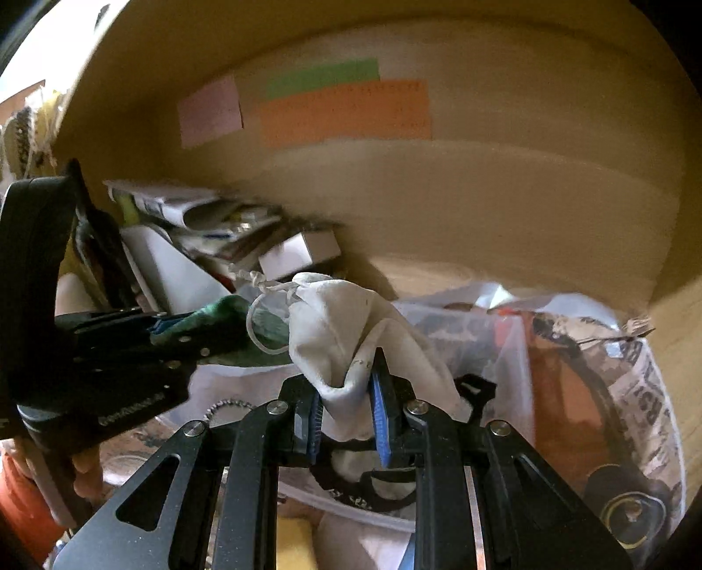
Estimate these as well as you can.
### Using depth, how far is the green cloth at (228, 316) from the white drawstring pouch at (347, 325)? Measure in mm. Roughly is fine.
72

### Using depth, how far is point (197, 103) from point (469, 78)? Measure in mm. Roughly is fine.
369

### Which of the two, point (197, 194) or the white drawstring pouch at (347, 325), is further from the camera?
point (197, 194)

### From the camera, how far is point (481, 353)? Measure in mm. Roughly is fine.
217

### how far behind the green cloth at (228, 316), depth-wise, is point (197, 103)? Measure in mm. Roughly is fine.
146

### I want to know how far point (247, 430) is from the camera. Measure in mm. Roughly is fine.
66

